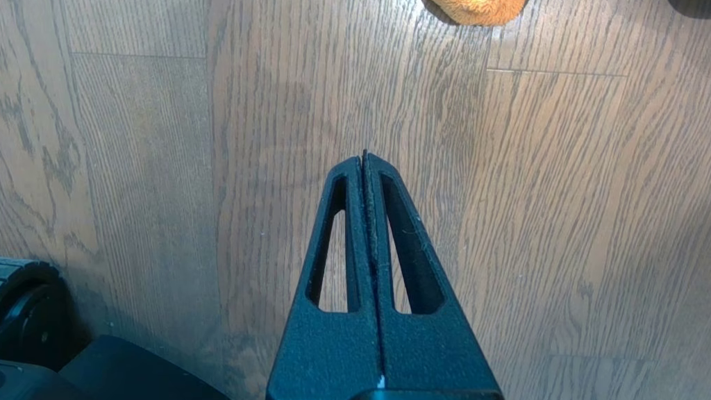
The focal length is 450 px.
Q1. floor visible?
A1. yes

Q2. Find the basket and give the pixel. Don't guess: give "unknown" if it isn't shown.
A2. unknown

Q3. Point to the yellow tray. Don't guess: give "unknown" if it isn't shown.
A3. unknown

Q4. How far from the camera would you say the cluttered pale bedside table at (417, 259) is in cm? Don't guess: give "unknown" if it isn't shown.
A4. unknown

